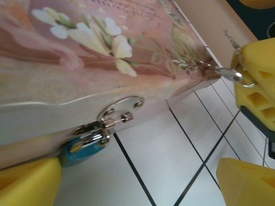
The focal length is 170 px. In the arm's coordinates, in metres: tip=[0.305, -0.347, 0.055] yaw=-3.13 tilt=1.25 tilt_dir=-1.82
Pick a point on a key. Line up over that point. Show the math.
Key: at (227, 74)
Where the gripper would land: (100, 183)
Gap right in the image ≈ 0.029 m
Gap up in the image ≈ 0.048 m
Image right, in the arm's axes = (cos(yaw), sin(yaw)) = (cos(-3.13), sin(-3.13)) = (-1.000, -0.012)
Image up, in the arm's axes = (-sin(yaw), cos(yaw)) = (0.012, -1.000)
Move = gap right × image right + gap up × image up = 0.029 × (-1.000, -0.012) + 0.048 × (0.012, -1.000) = (-0.028, -0.048) m
Goal = tip + move = (0.305, -0.347) + (-0.028, -0.048) = (0.277, -0.395) m
Distance to move = √((-0.028)² + (-0.048)²) = 0.056 m
Lined up already (within 0.02 m)? 0.056 ≥ 0.02, so no
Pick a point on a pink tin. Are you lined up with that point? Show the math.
Pink tin: at (86, 64)
Where the gripper would land: (100, 183)
Gap right in the image ≈ -0.051 m
Gap up in the image ≈ 0.011 m
Image right, in the arm's axes = (cos(yaw), sin(yaw)) = (cos(-3.13), sin(-3.13)) = (-1.000, -0.012)
Image up, in the arm's axes = (-sin(yaw), cos(yaw)) = (0.012, -1.000)
Move = gap right × image right + gap up × image up = -0.051 × (-1.000, -0.012) + 0.011 × (0.012, -1.000) = (0.051, -0.010) m
Goal = tip + move = (0.305, -0.347) + (0.051, -0.010) = (0.356, -0.357) m
Distance to move = √(0.051² + (-0.010)²) = 0.052 m
Lined up (within 0.02 m)? 0.052 ≥ 0.02, so no
